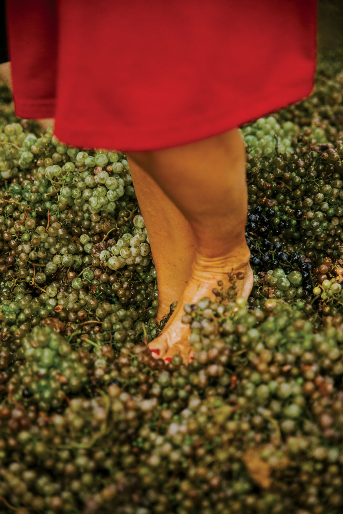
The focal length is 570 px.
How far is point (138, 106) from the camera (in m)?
0.641
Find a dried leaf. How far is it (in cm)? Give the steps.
Location: (257, 468)
Edge pixels: (248, 449), (268, 488)
Span in pixels = sqrt((268 - 248)^2 + (488 - 449)^2) = 44 px
Actual span: about 4.8 cm
Depth = focal length * actual span / span in pixels = 570 * 4.8 / 44 = 62.2 cm
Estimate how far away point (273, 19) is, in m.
0.664
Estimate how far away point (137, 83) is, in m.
0.636
